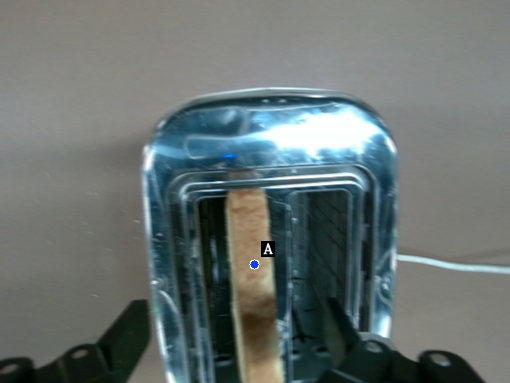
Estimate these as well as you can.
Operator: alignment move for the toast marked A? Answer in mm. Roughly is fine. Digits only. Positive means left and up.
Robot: -9, 23
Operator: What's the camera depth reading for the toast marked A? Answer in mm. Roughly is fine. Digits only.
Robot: 159
